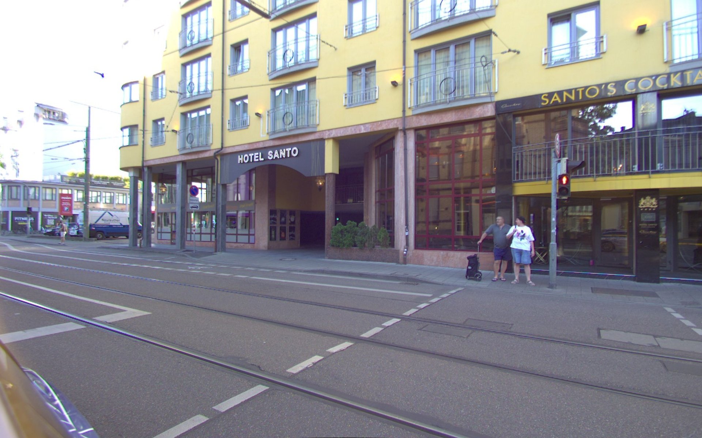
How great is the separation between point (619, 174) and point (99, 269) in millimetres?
16123

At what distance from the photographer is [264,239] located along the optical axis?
68.5 feet

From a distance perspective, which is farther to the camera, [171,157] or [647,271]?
[171,157]

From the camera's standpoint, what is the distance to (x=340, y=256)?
1473 centimetres

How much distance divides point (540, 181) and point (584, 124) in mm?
2097

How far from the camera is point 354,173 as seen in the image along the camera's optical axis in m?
22.7

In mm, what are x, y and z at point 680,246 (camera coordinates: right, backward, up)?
(9937, -10806, -846)

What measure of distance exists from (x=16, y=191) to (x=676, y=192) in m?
61.3

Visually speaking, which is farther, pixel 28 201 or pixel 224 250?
pixel 28 201

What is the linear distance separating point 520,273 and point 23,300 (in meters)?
11.3

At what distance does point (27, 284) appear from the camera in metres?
8.89

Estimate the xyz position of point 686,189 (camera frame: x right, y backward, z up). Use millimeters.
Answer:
(9403, -10051, 756)

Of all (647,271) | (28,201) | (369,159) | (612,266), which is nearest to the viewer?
(647,271)

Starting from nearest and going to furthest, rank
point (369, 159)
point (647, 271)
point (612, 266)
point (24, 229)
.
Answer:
point (647, 271)
point (612, 266)
point (369, 159)
point (24, 229)

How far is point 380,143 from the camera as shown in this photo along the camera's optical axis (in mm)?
15636

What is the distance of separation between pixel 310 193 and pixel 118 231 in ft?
68.9

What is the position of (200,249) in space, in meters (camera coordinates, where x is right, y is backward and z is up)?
(-8.89, -22.43, -1.87)

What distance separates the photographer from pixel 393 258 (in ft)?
44.1

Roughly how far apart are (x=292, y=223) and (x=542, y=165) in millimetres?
14780

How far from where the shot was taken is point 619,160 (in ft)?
30.9

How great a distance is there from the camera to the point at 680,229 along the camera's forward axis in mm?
10717

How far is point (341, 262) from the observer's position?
1427 centimetres

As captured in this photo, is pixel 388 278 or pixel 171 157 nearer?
pixel 388 278
